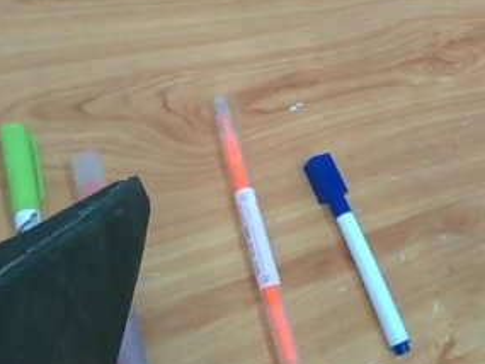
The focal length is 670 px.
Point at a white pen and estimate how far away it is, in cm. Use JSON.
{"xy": [325, 177], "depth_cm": 33.5}
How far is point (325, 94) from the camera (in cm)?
37.6
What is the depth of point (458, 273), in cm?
34.7
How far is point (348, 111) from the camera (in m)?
0.376
